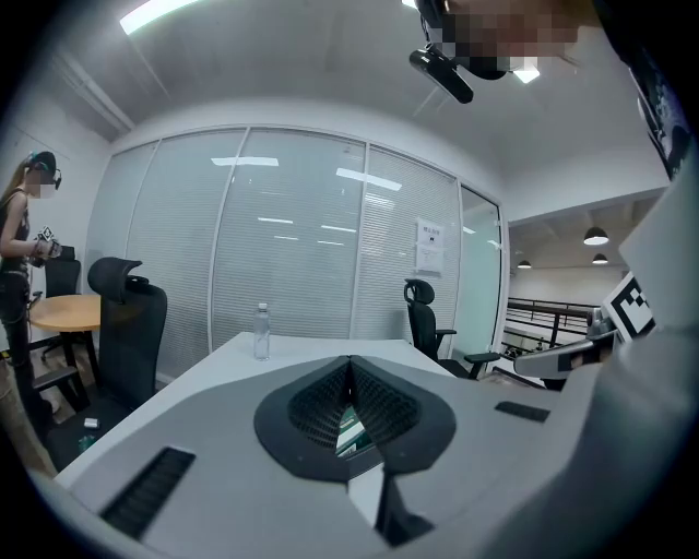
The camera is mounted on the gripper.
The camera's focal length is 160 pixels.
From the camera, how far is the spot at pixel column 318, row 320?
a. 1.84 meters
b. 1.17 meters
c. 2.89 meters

b.

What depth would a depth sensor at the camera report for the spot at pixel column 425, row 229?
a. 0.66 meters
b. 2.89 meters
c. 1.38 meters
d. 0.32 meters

c.

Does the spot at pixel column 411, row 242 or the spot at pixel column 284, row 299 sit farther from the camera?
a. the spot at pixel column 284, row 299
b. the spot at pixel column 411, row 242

b.

